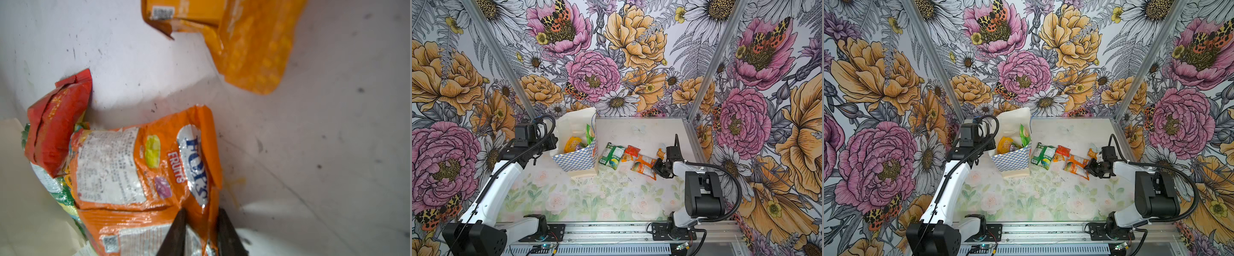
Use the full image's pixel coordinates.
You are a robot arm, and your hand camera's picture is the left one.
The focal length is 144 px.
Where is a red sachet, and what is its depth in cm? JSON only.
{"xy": [56, 124], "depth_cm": 12.5}
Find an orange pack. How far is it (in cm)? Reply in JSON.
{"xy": [144, 169], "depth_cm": 8.4}
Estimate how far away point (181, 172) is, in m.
0.077
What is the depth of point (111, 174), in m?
0.092
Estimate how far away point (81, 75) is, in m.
0.144
